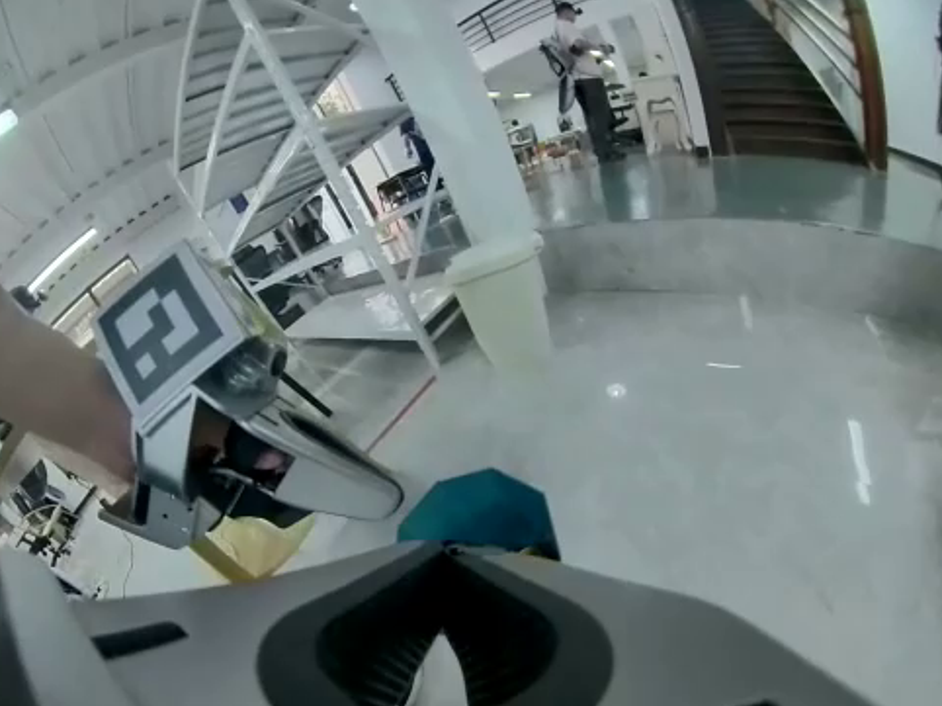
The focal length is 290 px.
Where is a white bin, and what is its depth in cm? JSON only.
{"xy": [499, 278], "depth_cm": 84.7}
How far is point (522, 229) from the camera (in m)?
1.201
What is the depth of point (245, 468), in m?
0.136
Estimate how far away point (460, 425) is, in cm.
97.3
